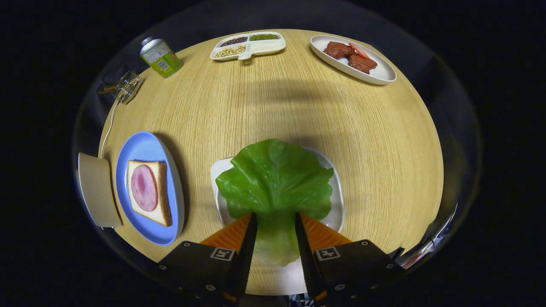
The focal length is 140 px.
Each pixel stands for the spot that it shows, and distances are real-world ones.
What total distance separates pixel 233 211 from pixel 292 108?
162 mm

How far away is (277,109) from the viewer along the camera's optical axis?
0.566 feet

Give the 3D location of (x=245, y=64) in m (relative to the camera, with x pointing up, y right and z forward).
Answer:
(0.197, -0.056, 0.194)

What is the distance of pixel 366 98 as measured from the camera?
0.171 meters

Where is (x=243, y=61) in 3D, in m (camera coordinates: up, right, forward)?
(0.211, -0.063, 0.196)

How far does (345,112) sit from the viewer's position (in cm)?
16.8

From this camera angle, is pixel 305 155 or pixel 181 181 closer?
pixel 305 155

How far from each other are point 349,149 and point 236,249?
6.64 inches

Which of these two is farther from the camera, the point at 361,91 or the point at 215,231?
the point at 361,91

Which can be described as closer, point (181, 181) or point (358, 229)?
point (358, 229)

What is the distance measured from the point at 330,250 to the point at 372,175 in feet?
0.437

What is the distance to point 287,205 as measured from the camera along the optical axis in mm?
136

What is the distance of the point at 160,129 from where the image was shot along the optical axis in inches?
7.02

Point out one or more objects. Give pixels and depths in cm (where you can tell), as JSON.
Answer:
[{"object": "beige toaster", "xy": [96, 189]}, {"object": "round wood-grain counter", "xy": [277, 106], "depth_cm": 17.3}, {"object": "green can", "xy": [160, 57]}, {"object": "bread slice", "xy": [161, 192], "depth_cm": 13.9}, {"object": "blue plate", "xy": [145, 147]}, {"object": "meat plate", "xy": [354, 60]}]

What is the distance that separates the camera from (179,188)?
0.141 meters

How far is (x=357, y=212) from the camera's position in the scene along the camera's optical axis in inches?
5.67

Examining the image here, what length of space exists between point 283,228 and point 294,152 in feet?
0.304

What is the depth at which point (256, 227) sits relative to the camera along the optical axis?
12.8cm
